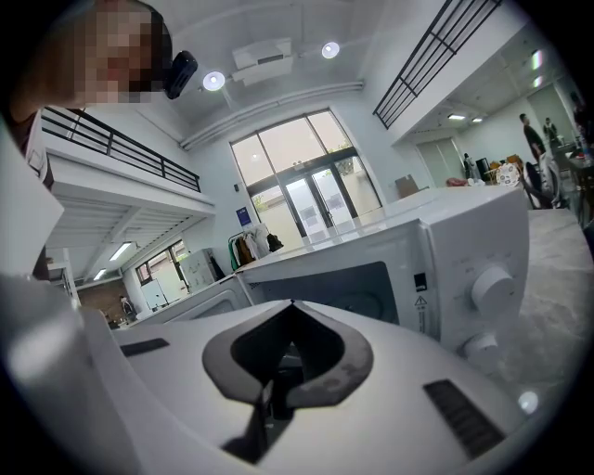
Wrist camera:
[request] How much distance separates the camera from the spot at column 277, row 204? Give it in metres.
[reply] 3.711 metres.
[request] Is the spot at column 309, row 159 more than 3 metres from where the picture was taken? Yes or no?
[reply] Yes.
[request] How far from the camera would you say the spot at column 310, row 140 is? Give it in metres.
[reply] 3.702 metres.
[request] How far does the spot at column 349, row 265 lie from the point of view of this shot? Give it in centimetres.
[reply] 15.6 centimetres.
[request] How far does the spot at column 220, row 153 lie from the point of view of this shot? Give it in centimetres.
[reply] 347.6 centimetres.
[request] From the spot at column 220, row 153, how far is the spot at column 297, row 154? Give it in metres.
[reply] 2.259 metres.
